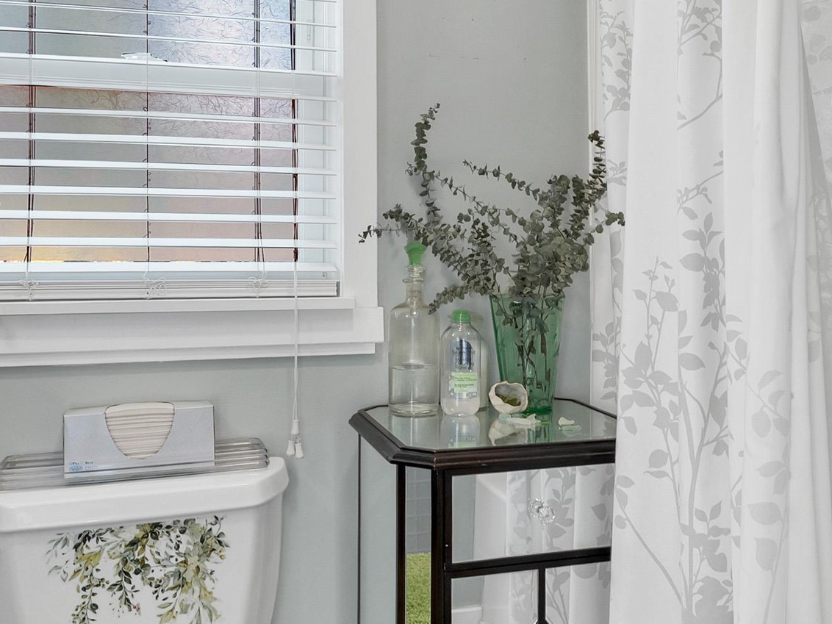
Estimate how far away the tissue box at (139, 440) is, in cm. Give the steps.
Edges: (64, 443), (214, 433)
Real span: about 24.4 cm
Apparent span = sqrt((214 - 64)^2 + (443 - 433)^2) = 150 px
Focal length: about 940 px
Distance from the camera = focal length * real span / apparent span = 940 * 24.4 / 150 = 152.9 cm
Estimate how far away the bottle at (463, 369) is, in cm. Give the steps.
Edges: (465, 310), (463, 416)
Real span: about 19.1 cm
Apparent span = sqrt((465 - 463)^2 + (416 - 310)^2) = 106 px
Distance from the camera = focal length * real span / apparent span = 940 * 19.1 / 106 = 169.4 cm
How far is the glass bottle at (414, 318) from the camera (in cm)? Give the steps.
Edges: (414, 241), (414, 416)
Real span: about 31.6 cm
Apparent span = 416 - 241 = 175 px
Distance from the camera = focal length * real span / apparent span = 940 * 31.6 / 175 = 169.7 cm
